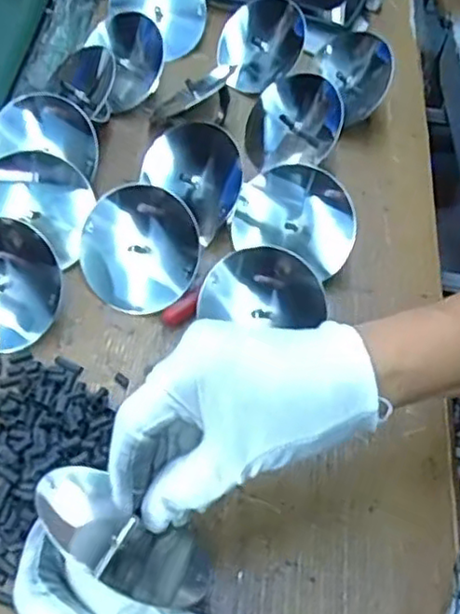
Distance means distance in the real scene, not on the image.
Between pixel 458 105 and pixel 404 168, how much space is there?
1.395 feet

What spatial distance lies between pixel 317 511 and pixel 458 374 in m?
0.125

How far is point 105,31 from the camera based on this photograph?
0.543m

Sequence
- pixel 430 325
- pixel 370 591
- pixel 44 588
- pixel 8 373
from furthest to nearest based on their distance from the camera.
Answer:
pixel 8 373 > pixel 370 591 > pixel 430 325 > pixel 44 588

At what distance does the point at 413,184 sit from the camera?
0.528m

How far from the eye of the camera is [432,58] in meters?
1.030

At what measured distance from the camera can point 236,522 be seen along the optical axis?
14.80 inches

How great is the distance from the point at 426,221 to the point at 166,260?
8.11 inches

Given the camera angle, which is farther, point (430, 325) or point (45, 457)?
point (45, 457)

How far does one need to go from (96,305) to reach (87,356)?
36mm

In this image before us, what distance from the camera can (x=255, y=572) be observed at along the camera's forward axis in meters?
0.366

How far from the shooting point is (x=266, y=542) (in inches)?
14.75

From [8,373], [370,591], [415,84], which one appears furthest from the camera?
[415,84]

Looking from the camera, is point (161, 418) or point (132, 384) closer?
point (161, 418)

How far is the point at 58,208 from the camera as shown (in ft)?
1.491

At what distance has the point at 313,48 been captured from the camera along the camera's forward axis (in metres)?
0.603

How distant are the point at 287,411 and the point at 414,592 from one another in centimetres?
15.5

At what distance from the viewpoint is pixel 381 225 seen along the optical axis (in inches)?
19.81

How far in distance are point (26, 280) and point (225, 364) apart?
20.1 centimetres

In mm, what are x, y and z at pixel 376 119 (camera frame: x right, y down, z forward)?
(124, -158, 560)

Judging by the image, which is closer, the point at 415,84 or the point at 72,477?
the point at 72,477

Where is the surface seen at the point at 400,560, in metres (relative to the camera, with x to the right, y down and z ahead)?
(0.095, 0.141, 0.379)

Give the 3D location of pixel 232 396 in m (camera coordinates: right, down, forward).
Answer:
(0.001, 0.038, 0.290)
